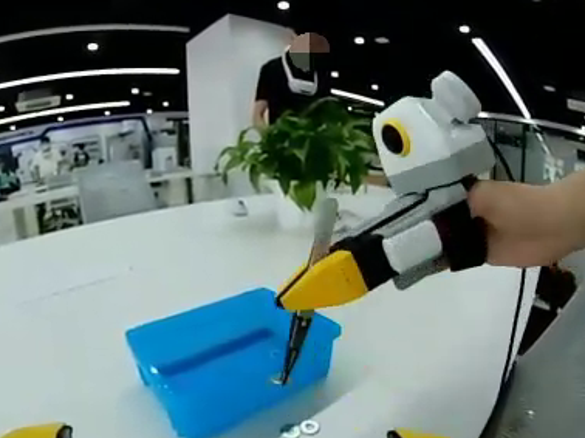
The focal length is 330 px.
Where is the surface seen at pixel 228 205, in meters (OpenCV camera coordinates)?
(-0.230, -0.052, 1.171)

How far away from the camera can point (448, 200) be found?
181mm

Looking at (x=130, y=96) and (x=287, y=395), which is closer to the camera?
(x=287, y=395)

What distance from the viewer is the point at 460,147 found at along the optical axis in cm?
18.7

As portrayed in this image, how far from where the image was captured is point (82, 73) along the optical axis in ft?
11.85

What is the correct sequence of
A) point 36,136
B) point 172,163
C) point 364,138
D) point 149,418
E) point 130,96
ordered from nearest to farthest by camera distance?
point 149,418
point 364,138
point 172,163
point 36,136
point 130,96

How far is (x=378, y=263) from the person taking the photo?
178mm

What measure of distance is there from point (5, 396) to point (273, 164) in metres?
0.69

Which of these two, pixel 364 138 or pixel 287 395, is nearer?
pixel 287 395

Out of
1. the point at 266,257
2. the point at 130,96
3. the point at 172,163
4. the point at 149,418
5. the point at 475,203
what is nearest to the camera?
the point at 475,203

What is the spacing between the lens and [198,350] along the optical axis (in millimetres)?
304

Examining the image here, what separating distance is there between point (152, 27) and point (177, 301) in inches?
147.07

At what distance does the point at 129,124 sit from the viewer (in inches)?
175.81

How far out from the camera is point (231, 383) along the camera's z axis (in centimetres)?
20.6

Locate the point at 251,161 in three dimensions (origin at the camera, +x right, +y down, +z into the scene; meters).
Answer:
(-0.098, -0.143, 0.803)

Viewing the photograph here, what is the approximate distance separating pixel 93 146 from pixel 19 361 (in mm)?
4902

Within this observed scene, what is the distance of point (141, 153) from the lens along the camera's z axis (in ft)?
14.71

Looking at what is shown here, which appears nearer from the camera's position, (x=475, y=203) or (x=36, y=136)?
(x=475, y=203)

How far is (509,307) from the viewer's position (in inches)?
17.01

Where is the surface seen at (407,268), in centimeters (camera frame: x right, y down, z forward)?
(6.6, 2.6, 17.5)

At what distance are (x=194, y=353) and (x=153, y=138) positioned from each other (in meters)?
4.94

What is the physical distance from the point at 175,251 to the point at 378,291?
0.42 m

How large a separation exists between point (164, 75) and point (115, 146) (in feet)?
4.57
